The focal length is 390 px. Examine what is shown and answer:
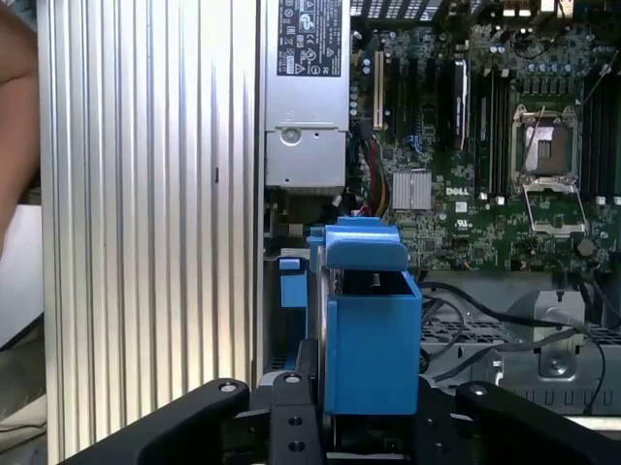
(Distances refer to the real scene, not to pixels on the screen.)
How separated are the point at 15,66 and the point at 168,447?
0.61 metres

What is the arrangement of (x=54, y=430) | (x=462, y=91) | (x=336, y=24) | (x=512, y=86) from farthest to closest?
(x=54, y=430) → (x=512, y=86) → (x=462, y=91) → (x=336, y=24)

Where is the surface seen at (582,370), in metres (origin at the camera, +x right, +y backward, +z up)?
(0.267, -0.371, -0.130)

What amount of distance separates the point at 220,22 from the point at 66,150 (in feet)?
0.79

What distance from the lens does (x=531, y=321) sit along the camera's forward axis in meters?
0.37

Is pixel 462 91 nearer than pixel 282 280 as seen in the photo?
No

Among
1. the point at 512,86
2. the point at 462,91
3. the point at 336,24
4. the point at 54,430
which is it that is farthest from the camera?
the point at 54,430

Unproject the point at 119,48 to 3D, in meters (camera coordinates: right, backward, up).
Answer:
(-0.228, -0.457, 0.227)

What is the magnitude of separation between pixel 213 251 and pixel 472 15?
39.5cm

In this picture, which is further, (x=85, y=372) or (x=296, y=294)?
(x=85, y=372)

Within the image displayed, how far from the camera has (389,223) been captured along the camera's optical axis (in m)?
0.44

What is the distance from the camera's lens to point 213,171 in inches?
18.15

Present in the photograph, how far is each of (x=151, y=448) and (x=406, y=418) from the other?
0.07 m

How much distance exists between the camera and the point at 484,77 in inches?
16.82

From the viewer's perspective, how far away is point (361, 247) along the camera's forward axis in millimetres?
99

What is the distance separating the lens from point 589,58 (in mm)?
440

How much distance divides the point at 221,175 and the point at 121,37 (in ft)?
0.67

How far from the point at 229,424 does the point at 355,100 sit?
1.308 ft

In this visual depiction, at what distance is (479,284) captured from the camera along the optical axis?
464 mm

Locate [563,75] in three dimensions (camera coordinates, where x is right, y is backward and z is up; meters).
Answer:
(0.293, -0.439, 0.189)

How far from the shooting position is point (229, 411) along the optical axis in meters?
0.11

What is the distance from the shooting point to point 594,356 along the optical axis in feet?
1.21

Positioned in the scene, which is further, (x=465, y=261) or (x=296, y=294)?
(x=465, y=261)
